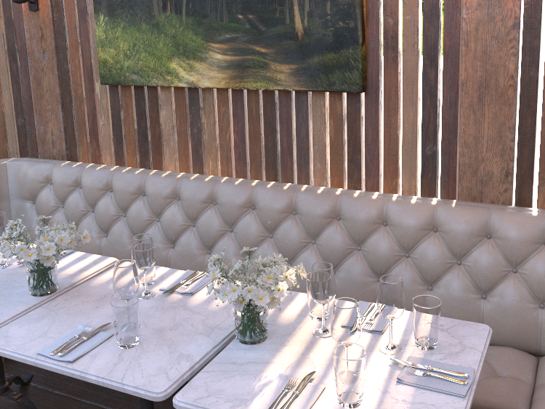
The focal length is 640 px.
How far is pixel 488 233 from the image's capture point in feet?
9.43

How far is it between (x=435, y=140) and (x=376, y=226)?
0.50 meters

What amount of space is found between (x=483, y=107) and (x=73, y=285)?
1961 millimetres

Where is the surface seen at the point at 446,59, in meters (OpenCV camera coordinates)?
(0.81, -0.67, 2.92)

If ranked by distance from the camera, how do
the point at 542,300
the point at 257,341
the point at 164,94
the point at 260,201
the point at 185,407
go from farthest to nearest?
the point at 164,94 > the point at 260,201 > the point at 542,300 > the point at 257,341 > the point at 185,407

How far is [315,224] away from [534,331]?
109 centimetres

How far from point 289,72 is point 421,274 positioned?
118cm

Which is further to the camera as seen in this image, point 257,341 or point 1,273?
point 1,273

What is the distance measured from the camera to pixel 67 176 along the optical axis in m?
3.94

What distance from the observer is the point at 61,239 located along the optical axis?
2.52 m

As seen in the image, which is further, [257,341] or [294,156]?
[294,156]

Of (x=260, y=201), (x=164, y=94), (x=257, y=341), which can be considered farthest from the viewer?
(x=164, y=94)

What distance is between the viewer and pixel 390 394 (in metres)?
1.89

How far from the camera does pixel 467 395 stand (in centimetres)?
187

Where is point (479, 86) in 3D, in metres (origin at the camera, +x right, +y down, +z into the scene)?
(0.95, -0.54, 2.88)

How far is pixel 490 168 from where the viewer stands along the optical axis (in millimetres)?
2968

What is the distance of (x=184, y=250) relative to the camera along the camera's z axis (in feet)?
11.6

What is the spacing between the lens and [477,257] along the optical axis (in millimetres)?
2860

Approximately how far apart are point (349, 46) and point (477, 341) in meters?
1.53

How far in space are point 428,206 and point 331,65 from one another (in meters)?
0.82

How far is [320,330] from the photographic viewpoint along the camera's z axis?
2239 millimetres

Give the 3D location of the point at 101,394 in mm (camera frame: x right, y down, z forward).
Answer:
(-809, 892, 3166)
